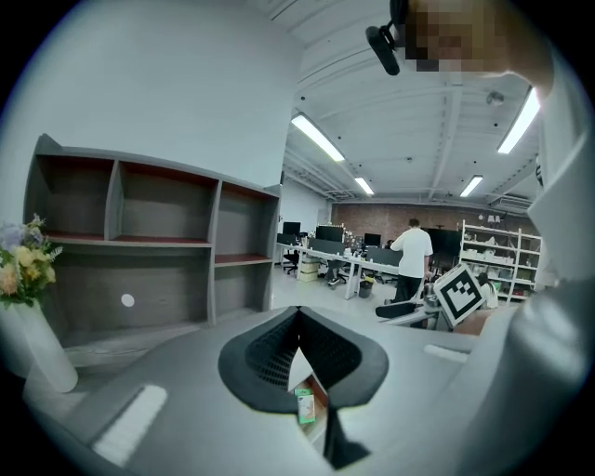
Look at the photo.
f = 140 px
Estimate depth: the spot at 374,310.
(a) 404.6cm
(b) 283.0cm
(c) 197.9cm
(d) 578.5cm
c
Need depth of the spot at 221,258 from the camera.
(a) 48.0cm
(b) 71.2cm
a
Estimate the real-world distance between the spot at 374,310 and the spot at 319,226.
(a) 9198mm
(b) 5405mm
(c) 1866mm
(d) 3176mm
c
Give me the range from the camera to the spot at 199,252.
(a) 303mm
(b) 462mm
b
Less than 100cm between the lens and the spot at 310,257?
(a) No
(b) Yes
a
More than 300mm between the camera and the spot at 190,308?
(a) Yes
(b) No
a
